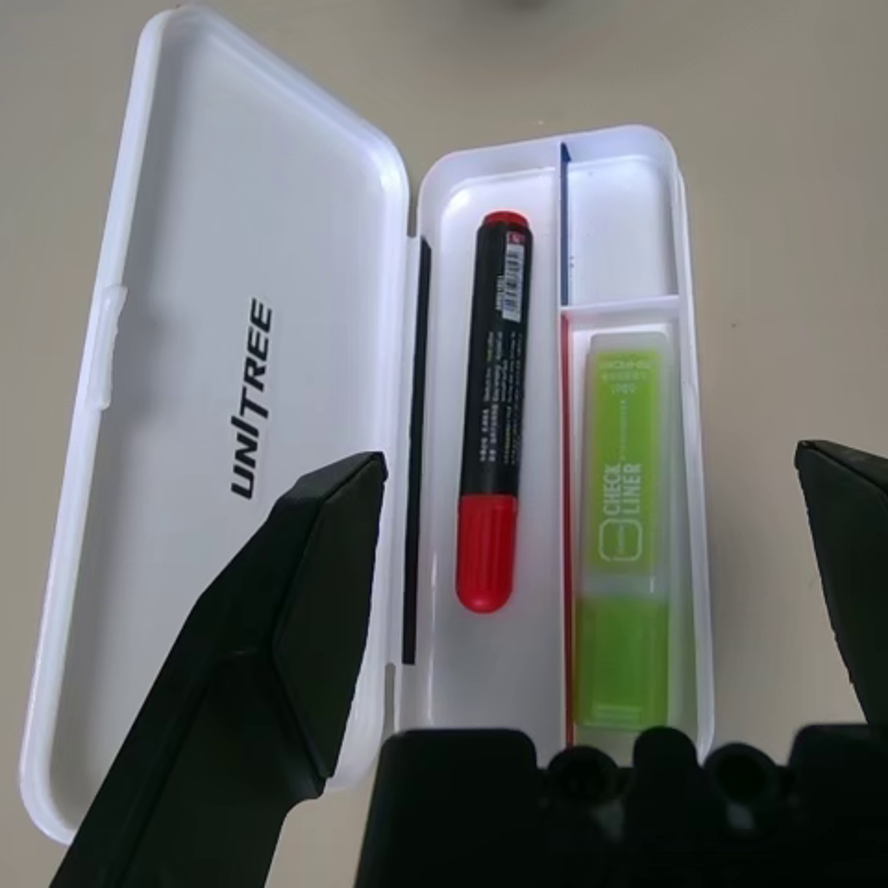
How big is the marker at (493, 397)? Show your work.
Physical size ≈ 12.6 cm
Opposite edges: (481, 613), (504, 212)
Size in pixels = √((504 − 481)² + (613 − 212)²) = 402 px
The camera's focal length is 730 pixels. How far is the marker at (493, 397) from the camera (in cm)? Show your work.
Distance from the camera = focal length × physical size / size in pixels = 730 × 12.6 / 402 = 22.9 cm
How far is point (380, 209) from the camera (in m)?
0.237
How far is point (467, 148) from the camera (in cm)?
26.4
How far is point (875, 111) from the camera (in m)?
0.233
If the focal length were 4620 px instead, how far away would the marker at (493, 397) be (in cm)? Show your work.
Distance from the camera = focal length × physical size / size in pixels = 4620 × 12.6 / 402 = 144.8 cm
